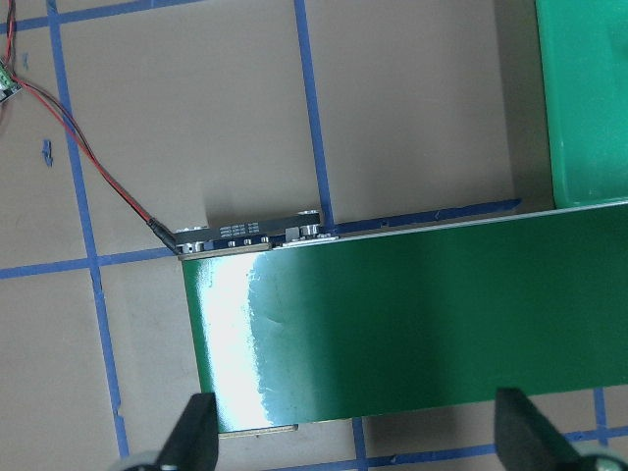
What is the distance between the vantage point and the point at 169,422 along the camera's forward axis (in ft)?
1.525

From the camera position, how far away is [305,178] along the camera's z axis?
17.57 inches

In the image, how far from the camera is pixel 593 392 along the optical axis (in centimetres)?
45.1

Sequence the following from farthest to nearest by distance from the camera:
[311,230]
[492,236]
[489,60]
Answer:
1. [489,60]
2. [311,230]
3. [492,236]

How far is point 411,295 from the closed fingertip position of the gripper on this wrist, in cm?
22.6

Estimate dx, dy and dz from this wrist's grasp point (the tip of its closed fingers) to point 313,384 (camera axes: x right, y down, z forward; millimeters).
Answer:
(-15, 66, 223)

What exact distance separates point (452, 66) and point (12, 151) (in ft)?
1.449

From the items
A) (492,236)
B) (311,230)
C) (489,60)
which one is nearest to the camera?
(492,236)

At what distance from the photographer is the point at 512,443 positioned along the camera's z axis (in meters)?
0.131

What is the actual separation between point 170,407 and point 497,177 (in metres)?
0.399

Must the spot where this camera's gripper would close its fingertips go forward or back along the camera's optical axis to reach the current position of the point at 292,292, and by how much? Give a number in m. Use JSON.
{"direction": "forward", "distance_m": 0.219}

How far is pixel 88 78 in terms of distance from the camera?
44.6cm

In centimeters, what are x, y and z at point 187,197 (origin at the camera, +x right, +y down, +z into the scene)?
(-12.7, -3.9, 45.1)

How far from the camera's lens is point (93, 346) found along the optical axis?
18.19 inches

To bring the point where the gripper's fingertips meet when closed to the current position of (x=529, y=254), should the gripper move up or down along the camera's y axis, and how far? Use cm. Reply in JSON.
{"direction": "up", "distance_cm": 4.3}

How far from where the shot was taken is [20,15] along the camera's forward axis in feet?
1.459

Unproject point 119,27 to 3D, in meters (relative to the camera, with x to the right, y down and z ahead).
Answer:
(-0.193, -0.204, 0.443)

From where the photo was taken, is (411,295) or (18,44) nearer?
(411,295)

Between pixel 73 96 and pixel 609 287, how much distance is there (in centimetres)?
51.9

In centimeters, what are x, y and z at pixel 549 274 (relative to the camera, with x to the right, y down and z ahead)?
(19.0, 3.0, 37.3)

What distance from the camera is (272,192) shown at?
448 millimetres

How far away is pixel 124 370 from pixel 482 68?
464 mm

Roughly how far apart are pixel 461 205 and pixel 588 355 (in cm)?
16.8

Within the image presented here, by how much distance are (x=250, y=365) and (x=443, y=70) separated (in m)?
0.326

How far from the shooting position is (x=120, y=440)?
1.532 feet

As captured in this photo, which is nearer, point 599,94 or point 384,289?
point 384,289

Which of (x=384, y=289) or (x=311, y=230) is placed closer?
(x=384, y=289)
